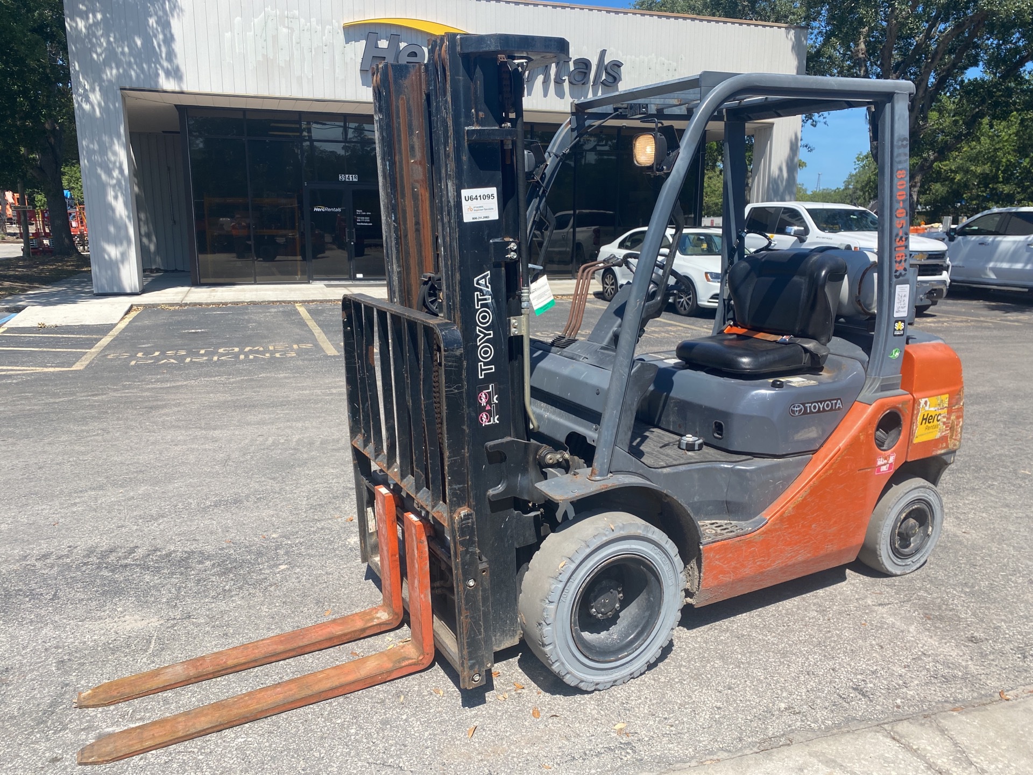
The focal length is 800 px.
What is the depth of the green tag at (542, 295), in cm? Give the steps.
Edges: (536, 279), (546, 311)
Physical size ≈ 16.2 cm
Size in the image = sqrt((546 - 536)^2 + (311 - 279)^2) = 34 px
Depth = focal length * physical size / size in the image = 800 * 16.2 / 34 = 381.2 cm
